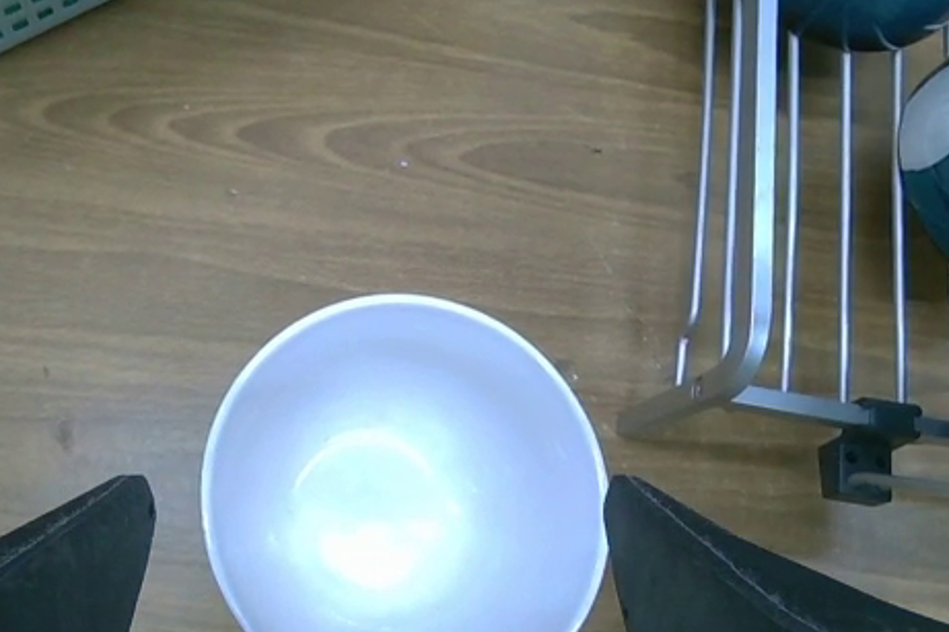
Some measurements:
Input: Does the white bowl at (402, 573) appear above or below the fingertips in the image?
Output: Below
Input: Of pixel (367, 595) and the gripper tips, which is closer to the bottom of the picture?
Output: Pixel (367, 595)
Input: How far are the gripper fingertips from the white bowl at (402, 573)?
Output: Roughly 13.4 cm
